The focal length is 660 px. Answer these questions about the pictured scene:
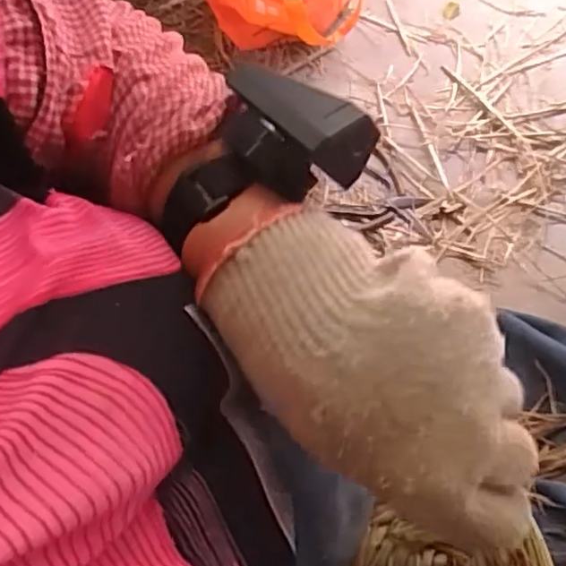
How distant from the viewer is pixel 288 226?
258 mm

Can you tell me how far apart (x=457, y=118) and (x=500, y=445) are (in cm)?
81.6

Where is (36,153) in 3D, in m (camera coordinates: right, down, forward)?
(-0.104, -0.056, 0.285)

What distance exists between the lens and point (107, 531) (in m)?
0.216

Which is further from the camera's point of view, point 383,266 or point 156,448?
point 383,266

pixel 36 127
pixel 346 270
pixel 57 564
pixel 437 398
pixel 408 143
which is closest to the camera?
pixel 57 564

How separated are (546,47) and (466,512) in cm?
97.7

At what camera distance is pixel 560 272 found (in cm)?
86.5

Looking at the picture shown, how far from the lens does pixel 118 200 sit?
0.286 meters

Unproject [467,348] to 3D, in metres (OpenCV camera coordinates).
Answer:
(0.066, 0.023, 0.232)

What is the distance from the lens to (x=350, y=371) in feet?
0.762

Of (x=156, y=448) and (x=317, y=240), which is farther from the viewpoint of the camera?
(x=317, y=240)

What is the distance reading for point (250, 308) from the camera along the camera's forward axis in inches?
9.69

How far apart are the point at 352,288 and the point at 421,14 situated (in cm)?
96.5

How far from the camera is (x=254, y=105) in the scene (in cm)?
27.4

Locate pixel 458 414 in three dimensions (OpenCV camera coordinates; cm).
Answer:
(6.0, 4.4, 22.3)

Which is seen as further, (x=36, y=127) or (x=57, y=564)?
(x=36, y=127)

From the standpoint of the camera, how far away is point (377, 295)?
24.2 centimetres

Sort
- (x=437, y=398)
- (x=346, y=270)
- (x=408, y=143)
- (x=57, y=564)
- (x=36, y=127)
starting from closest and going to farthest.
(x=57, y=564)
(x=437, y=398)
(x=346, y=270)
(x=36, y=127)
(x=408, y=143)

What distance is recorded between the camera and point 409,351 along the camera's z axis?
0.761 feet

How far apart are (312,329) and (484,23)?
3.184ft

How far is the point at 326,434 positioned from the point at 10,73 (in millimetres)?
185

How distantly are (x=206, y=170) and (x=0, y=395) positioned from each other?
4.83 inches
